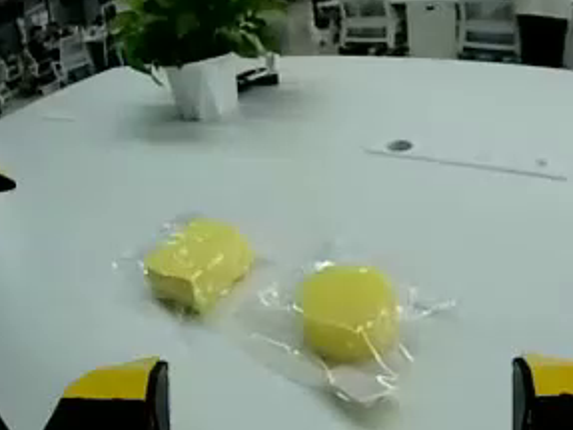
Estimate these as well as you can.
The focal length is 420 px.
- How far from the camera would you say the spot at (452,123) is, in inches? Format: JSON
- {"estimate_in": 25.8}
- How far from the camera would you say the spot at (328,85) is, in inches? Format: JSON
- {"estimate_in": 37.6}
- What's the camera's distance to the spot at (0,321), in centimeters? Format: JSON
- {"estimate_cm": 40.1}
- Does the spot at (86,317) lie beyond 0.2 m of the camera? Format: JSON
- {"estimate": true}
